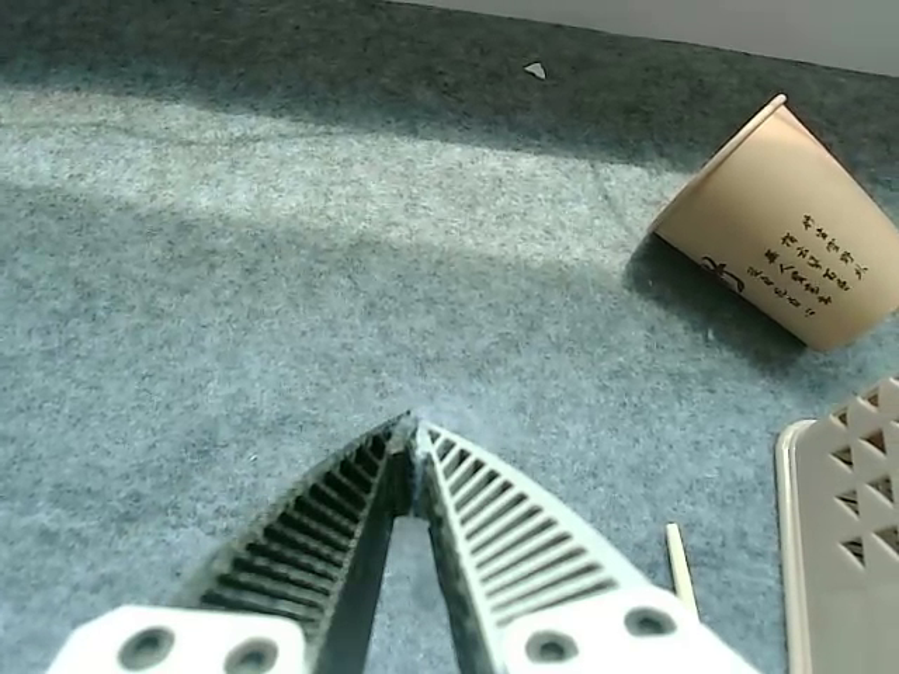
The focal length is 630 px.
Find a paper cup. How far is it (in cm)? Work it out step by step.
Location: (776, 218)
Opposite edges: (713, 158), (873, 325)
Apparent span = √((873 - 713)² + (325 - 158)²) = 231 px
Actual span ≈ 8.7 cm
Distance = focal length × actual span / apparent span = 630 × 8.7 / 231 = 23.7 cm
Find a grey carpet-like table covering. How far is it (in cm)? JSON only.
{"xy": [301, 221], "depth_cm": 26.8}
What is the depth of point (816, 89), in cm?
36.3
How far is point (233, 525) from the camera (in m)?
0.204
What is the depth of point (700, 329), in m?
0.269
